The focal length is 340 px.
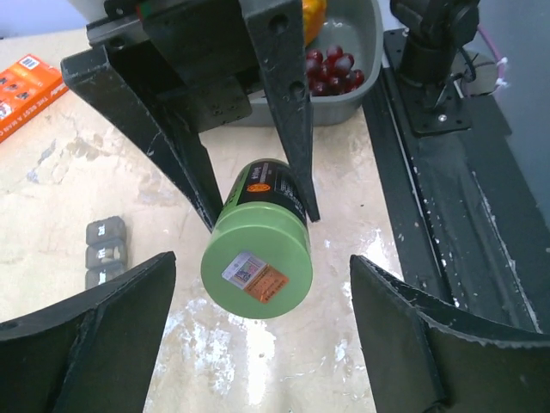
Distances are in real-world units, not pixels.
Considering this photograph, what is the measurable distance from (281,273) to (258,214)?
0.090ft

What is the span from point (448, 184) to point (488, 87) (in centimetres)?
16.3

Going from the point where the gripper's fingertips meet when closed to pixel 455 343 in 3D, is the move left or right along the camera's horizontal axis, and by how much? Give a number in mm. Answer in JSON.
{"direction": "right", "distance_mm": 41}

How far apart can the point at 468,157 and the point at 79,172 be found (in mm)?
490

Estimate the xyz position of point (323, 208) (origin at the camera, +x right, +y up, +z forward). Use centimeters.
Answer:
(4.9, 0.1, 38.1)

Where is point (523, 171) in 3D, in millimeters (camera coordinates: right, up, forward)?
(271, 42, 369)

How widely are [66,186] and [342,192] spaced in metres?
0.35

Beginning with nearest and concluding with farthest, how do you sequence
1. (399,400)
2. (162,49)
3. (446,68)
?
(399,400) < (162,49) < (446,68)

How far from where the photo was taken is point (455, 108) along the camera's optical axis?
415 millimetres

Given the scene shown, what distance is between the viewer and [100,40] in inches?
5.02

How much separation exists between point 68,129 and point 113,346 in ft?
1.63

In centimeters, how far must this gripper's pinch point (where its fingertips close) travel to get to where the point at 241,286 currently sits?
1.4

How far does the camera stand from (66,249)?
388 millimetres

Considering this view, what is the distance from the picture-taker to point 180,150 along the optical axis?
17.3cm

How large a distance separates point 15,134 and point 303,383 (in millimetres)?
526

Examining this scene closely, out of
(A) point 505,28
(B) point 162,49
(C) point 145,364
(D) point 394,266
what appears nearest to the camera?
(C) point 145,364

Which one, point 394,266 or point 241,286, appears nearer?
point 241,286

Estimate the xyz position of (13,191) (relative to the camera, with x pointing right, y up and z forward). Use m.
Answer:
(-0.353, 0.023, 0.438)

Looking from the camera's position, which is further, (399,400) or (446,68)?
(446,68)

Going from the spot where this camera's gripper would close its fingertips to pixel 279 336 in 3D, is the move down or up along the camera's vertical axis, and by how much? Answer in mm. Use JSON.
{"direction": "down", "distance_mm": 97}

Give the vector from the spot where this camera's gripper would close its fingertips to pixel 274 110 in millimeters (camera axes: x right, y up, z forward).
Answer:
(5, 70, 7)

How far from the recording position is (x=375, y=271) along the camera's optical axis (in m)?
0.12

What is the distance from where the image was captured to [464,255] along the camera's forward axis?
0.34 m

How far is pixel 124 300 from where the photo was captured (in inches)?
3.84

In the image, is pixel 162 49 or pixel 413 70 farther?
pixel 413 70

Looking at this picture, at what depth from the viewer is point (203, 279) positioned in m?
0.15

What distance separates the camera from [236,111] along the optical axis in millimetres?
202
